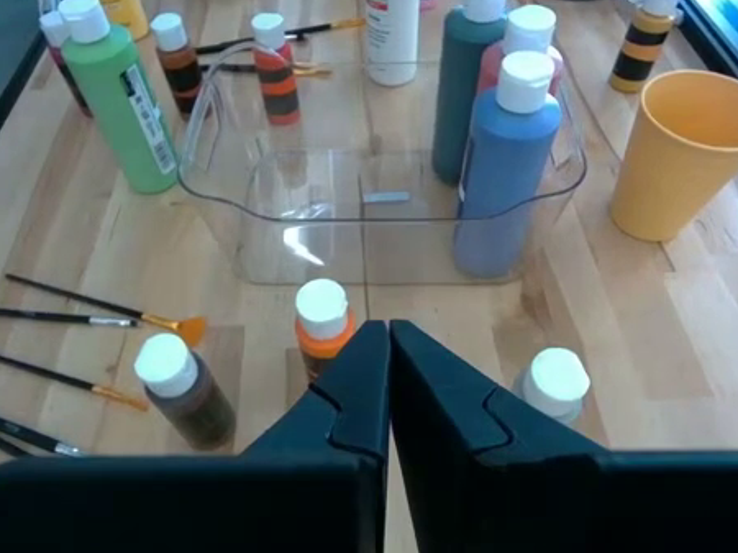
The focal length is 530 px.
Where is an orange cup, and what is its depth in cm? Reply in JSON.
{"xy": [707, 120], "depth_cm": 37.2}
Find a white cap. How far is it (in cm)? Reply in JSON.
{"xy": [164, 365], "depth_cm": 26.2}
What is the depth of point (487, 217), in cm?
31.5
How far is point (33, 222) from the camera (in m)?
0.459
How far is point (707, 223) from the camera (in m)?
0.417
